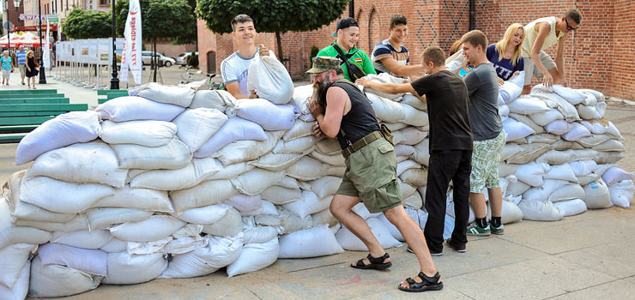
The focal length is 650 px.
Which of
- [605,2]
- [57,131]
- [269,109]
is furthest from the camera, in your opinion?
[605,2]

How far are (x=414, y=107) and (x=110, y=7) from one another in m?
66.4

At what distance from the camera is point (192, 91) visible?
4.71m

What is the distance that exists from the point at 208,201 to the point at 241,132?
56 centimetres

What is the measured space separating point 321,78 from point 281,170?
771mm

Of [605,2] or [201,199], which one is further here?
[605,2]

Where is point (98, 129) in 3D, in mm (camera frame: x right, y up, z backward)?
(-1454, 134, -4301)

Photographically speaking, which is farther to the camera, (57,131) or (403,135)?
(403,135)

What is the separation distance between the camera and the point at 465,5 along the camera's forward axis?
68.5ft

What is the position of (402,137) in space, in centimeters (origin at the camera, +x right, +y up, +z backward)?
(74, 11, -563)

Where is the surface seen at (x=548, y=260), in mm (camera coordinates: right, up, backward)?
(1856, -885, -5207)

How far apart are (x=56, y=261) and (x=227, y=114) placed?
155 cm

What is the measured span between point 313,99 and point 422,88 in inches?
34.4

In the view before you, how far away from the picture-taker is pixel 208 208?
4637mm

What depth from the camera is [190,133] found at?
4.53 meters

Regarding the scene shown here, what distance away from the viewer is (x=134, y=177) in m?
4.34

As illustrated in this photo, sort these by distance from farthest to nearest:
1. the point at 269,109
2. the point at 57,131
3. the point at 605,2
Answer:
the point at 605,2 > the point at 269,109 > the point at 57,131

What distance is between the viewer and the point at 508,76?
668cm

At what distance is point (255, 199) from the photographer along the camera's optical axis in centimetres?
486

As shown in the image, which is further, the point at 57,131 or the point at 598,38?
the point at 598,38

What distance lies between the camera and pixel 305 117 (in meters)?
5.06

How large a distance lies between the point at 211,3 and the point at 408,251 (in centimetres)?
1775

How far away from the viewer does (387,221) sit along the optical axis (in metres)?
5.65
